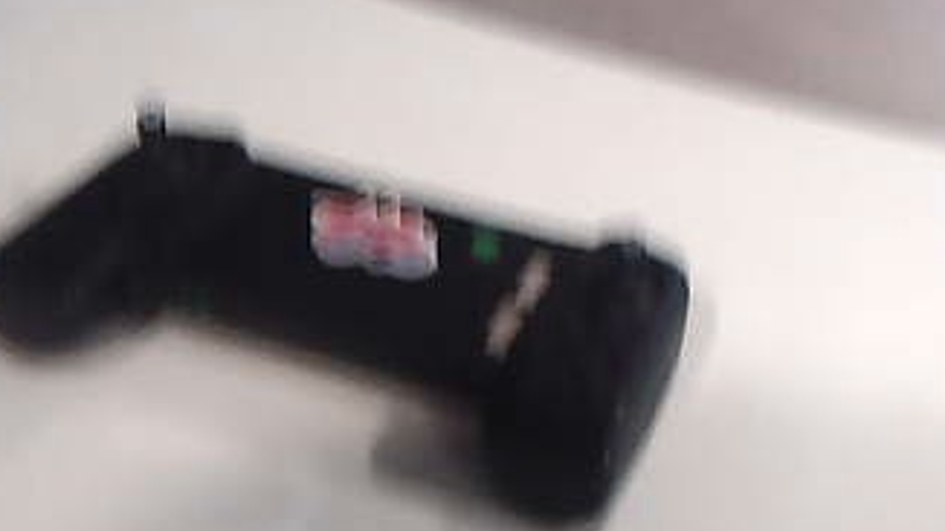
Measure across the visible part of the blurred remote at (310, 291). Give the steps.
Real size ≈ 21.5 cm
Edges: (45, 203), (659, 407)
Size in the image = √((659 − 45)² + (407 − 203)²) = 647 px
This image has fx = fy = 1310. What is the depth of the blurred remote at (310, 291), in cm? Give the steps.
Depth = focal length × real size / size in the image = 1310 × 21.5 / 647 = 43.5 cm
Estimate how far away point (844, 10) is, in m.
2.298
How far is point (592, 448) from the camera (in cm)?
36.7
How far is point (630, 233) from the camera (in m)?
0.440
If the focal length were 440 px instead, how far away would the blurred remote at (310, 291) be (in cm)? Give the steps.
Depth = focal length × real size / size in the image = 440 × 21.5 / 647 = 14.6 cm
